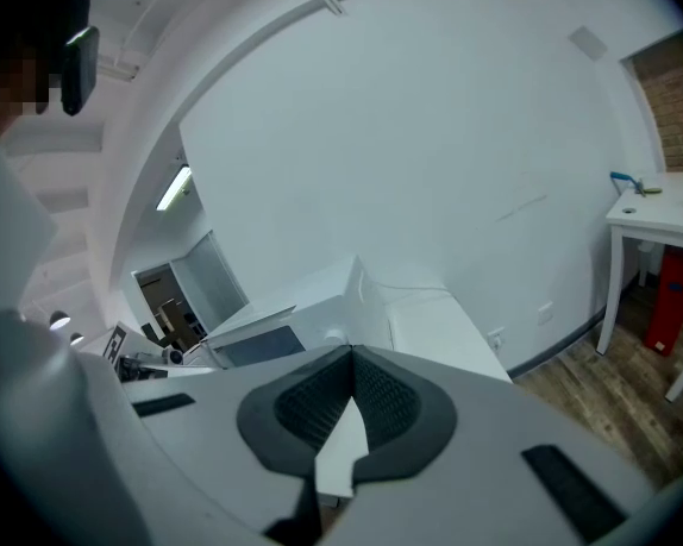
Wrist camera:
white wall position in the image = x=427, y=135
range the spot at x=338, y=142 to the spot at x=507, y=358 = 126.0 centimeters
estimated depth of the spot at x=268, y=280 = 81.8 centimeters
